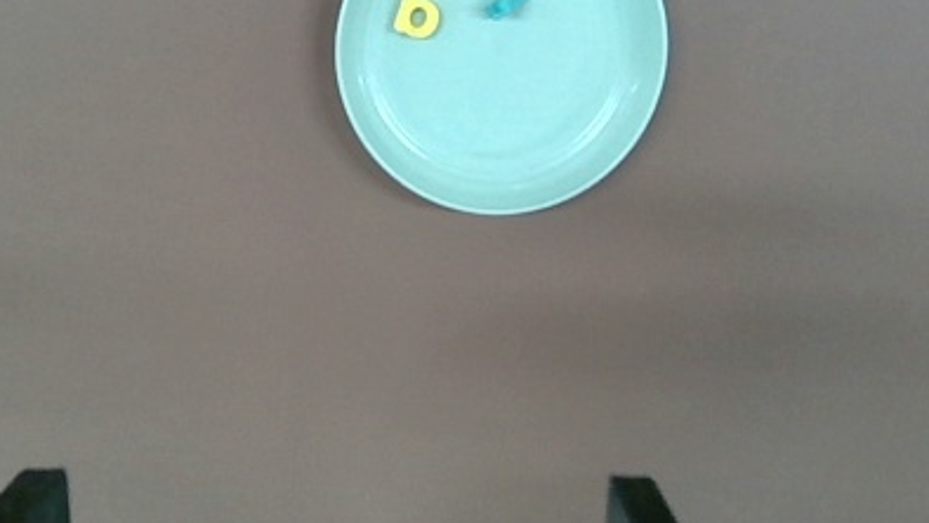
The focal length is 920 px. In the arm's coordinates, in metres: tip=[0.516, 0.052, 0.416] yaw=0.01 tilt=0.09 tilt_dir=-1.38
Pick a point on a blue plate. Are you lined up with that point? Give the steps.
Blue plate: pixel (508, 114)
Spot straight below the gripper: (371, 130)
Error right in the picture ≈ 0.085 m
Error up in the picture ≈ 0.006 m
Picture right, in the arm's axes = (cos(yaw), sin(yaw)) = (cos(0.01), sin(0.01)) = (1.000, 0.010)
Picture up, in the arm's axes = (-sin(yaw), cos(yaw)) = (-0.010, 1.000)
Move = error right * picture right + error up * picture up = 0.085 * (1.000, 0.010) + 0.006 * (-0.010, 1.000) = (0.085, 0.007) m
New position = tip + move = (0.516, 0.052) + (0.085, 0.007) = (0.601, 0.059) m
Length of the move = sqrt(0.085^2 + 0.007^2) = 0.085 m
Lined up (within 0.02 m)? 0.085 >= 0.02, so no
